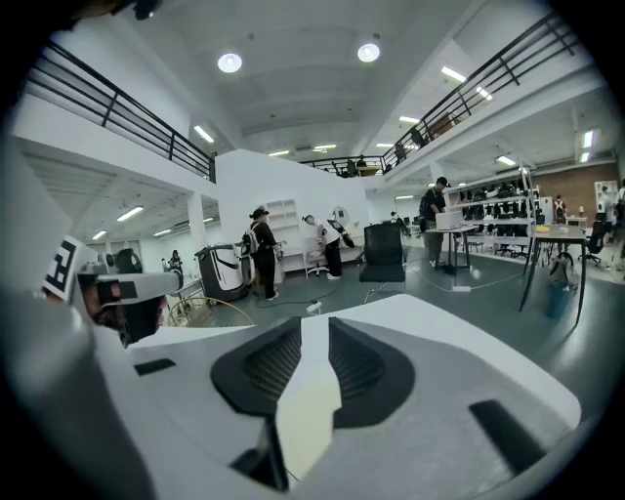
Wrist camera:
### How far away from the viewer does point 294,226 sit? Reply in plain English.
Looking through the camera, point 294,226 is about 3.56 m away.

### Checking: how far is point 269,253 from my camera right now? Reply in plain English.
Along the camera's viewing axis, point 269,253 is 2.42 m out.

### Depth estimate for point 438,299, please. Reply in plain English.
In camera coordinates, point 438,299 has a depth of 1.40 m.

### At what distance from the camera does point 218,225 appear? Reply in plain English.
Relative to the camera, point 218,225 sits at a depth of 5.58 m.

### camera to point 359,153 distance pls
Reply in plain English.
Point 359,153 sits 7.07 m from the camera.

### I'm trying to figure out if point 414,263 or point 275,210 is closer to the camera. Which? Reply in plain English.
Comparing how far point 414,263 and point 275,210 are from the camera, the nearer is point 414,263.

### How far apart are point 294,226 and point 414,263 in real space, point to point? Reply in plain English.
A straight line from point 294,226 to point 414,263 would be 2.93 m long.

